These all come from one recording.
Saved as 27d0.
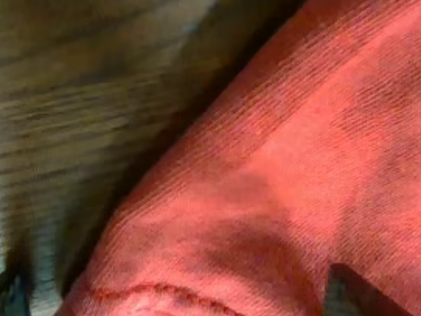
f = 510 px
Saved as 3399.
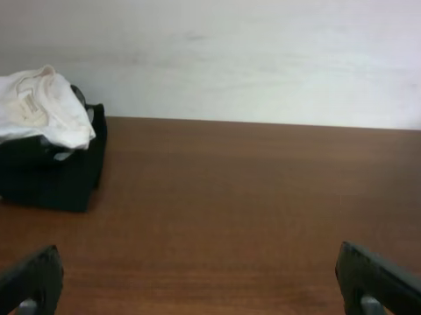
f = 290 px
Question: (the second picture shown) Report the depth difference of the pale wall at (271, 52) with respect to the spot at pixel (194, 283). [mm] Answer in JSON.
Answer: {"value_mm": 283}

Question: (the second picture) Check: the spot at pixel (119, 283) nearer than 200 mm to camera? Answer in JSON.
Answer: {"value": false}

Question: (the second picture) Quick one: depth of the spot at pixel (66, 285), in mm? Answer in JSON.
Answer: {"value_mm": 269}

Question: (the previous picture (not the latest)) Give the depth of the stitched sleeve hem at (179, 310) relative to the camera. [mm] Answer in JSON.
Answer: {"value_mm": 99}

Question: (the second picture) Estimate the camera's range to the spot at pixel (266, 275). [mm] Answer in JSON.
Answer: {"value_mm": 293}

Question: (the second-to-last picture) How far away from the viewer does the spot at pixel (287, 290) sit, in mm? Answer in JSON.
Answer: {"value_mm": 104}

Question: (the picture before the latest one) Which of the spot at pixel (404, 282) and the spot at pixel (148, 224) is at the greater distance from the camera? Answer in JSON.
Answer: {"value": "spot at pixel (404, 282)"}

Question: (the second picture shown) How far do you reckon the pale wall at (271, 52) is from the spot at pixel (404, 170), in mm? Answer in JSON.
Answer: {"value_mm": 318}

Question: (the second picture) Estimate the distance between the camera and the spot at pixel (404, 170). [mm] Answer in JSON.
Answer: {"value_mm": 488}

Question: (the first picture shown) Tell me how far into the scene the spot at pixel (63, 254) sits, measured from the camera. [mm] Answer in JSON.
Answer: {"value_mm": 97}

